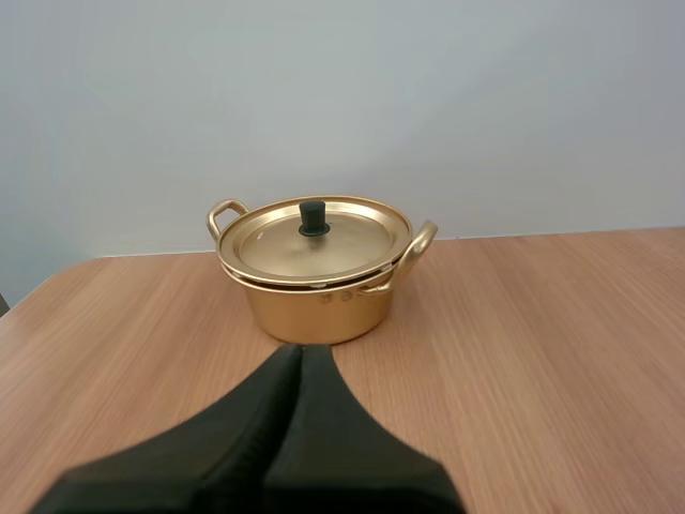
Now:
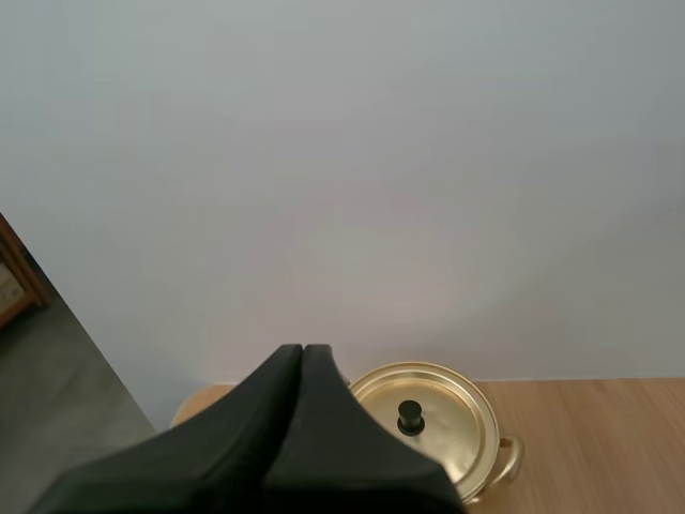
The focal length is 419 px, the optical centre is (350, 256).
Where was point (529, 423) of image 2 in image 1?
[449, 267]
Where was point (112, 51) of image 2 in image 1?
out of view
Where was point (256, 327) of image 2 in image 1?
[147, 169]
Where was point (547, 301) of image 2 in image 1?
[465, 131]
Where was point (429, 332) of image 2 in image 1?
[344, 175]
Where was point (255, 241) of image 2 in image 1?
[143, 37]
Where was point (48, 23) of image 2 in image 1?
out of view
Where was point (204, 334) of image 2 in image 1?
[85, 182]
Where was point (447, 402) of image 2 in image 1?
[358, 220]
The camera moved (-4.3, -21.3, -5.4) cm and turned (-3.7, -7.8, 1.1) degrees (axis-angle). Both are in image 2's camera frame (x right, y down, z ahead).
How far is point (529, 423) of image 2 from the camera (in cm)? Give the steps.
Match in image 1: (449, 267)
Lens distortion: small
Corrected for the turn = (449, 267) rotated by (3.7, 7.8, -1.1) degrees = (512, 237)
Shift in y = 237 - 423 = -186 px
Pixels from centre = 237 - 256 = -19 px
Depth = (focal length · move down - pixels from centre · move ahead) / shift = (419 · (-21.3) - (-19) · (-5.4)) / (-186) = (-8924.7 - 102.6) / (-186) = -9027.3 / (-186) = 48.5 cm
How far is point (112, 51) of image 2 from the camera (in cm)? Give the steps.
Match in image 1: out of view, so can't triangulate
Depth ≈ 35.2 cm
